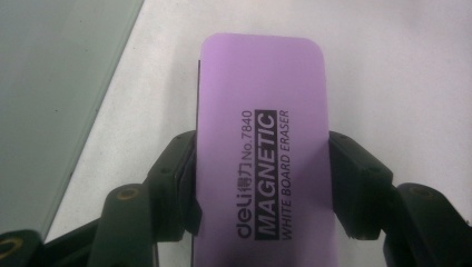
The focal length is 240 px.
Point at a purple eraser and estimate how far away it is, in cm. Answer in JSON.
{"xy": [264, 176], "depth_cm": 7.6}
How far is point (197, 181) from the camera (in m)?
0.075
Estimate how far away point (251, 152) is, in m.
0.077
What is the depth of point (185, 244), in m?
0.096
